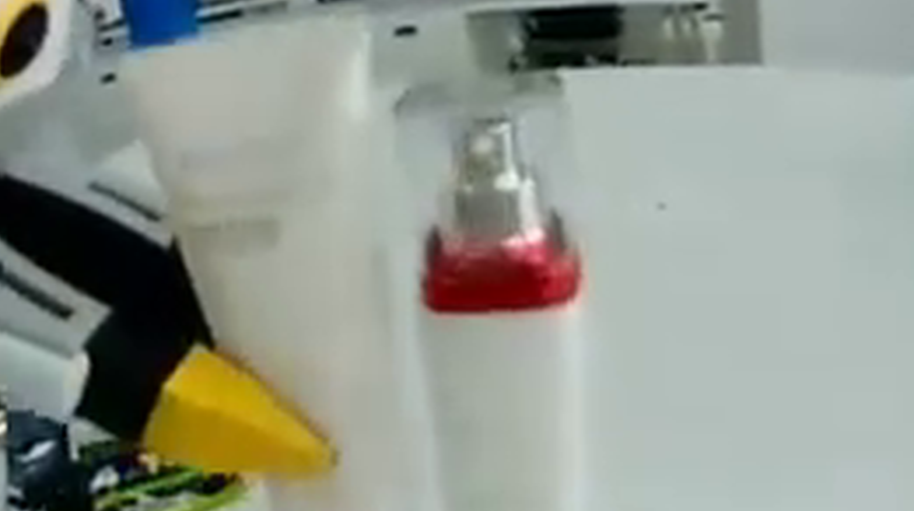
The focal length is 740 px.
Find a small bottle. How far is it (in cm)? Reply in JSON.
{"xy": [506, 274], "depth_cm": 16.2}
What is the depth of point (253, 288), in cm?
17.7
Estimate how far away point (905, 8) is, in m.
2.006
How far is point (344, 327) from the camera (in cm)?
18.2
